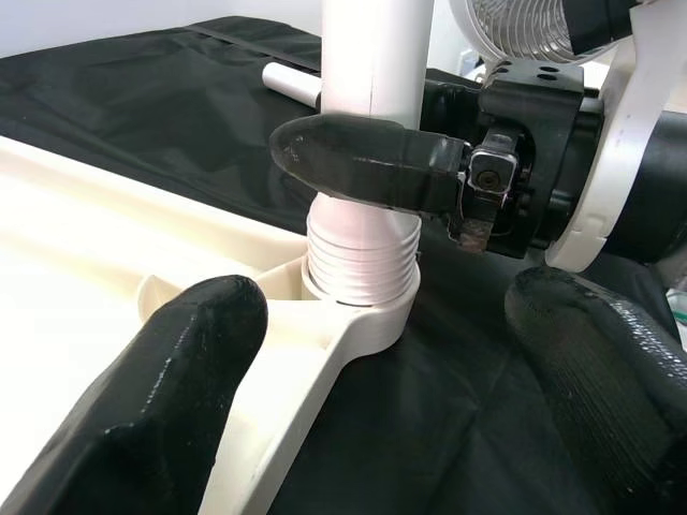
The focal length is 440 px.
Question: What's the spatial distance between pixel (222, 304) and pixel (597, 303)? (Unit: millimetres)
Answer: 67 millimeters.

Question: Compare pixel (597, 303) with pixel (199, 195): which one is closer to the camera?
Answer: Pixel (597, 303).

Question: Figure out the depth difference between pixel (67, 184) and the closer pixel (461, 371)
(Unit: millimetres)
Answer: 41 millimeters.

Question: At what distance from the camera does pixel (582, 73) appear? (Unit: millimetres)
Answer: 135 millimeters.

Question: Quick one: depth of pixel (222, 304)? (Unit: millimetres)
Answer: 82 millimeters.

Question: In this picture, how far from the camera is pixel (377, 105)? (Unit: millimetres)
Answer: 137 millimeters.

